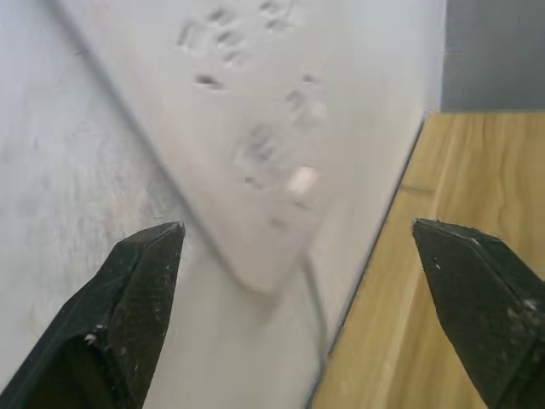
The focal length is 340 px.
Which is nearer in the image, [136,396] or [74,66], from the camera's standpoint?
[136,396]

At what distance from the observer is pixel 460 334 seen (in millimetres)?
78

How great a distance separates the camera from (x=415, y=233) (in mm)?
100

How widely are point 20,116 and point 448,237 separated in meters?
0.110

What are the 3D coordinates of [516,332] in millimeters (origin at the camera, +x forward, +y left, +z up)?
(61, -45, -24)

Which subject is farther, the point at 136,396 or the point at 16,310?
the point at 16,310

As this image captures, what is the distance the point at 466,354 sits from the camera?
7.5 centimetres

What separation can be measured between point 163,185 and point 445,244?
0.085 m

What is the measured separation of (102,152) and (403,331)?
0.996ft

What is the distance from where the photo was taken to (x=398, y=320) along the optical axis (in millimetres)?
318

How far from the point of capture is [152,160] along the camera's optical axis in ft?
0.351

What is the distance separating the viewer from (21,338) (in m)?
0.092

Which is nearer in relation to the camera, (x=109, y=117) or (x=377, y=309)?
(x=109, y=117)

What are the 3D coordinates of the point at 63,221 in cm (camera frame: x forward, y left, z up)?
(9.5, 6.0, -0.6)

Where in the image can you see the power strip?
[263,129]

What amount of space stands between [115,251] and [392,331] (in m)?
0.300

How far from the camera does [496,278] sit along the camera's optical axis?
0.066 meters

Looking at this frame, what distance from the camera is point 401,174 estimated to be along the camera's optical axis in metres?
0.456
